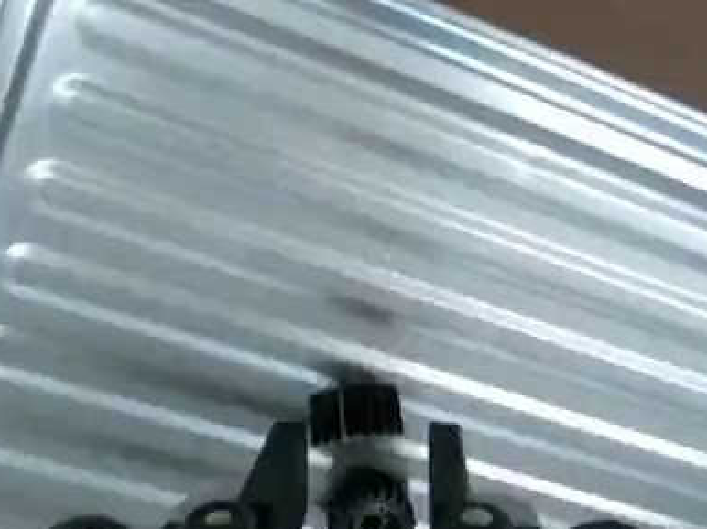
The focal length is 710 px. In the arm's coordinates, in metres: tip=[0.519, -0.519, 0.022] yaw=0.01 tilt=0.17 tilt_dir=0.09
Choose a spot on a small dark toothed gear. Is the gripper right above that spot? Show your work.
Small dark toothed gear: pixel (365, 524)
Spot straight below the gripper: (364, 435)
Offset right in the picture ~ 0.000 m
Offset up in the picture ~ -0.022 m
Picture right, in the arm's axes = (cos(yaw), sin(yaw)) = (cos(0.01), sin(0.01)) = (1.000, 0.010)
Picture up, in the arm's axes = (-sin(yaw), cos(yaw)) = (-0.010, 1.000)
Move = offset right * picture right + offset up * picture up = 0.000 * (1.000, 0.010) + (-0.022) * (-0.010, 1.000) = (0.000, -0.022) m
Goal = tip + move = (0.519, -0.519) + (0.000, -0.022) = (0.519, -0.541) m
Distance to move = sqrt(0.000**2 + (-0.022)**2) = 0.022 m
Lined up (within 0.02 m)? 0.022 >= 0.02, so no
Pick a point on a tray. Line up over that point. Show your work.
Tray: pixel (424, 110)
Spot straight below the gripper: (364, 435)
Offset right in the picture ~ 0.016 m
Offset up in the picture ~ 0.077 m
Picture right, in the arm's axes = (cos(yaw), sin(yaw)) = (cos(0.01), sin(0.01)) = (1.000, 0.010)
Picture up, in the arm's axes = (-sin(yaw), cos(yaw)) = (-0.010, 1.000)
Move = offset right * picture right + offset up * picture up = 0.016 * (1.000, 0.010) + 0.077 * (-0.010, 1.000) = (0.015, 0.077) m
Goal = tip + move = (0.519, -0.519) + (0.015, 0.077) = (0.534, -0.442) m
Distance to move = sqrt(0.015**2 + 0.077**2) = 0.078 m
Lined up to begin with (within 0.02 m)? 0.078 >= 0.02, so no
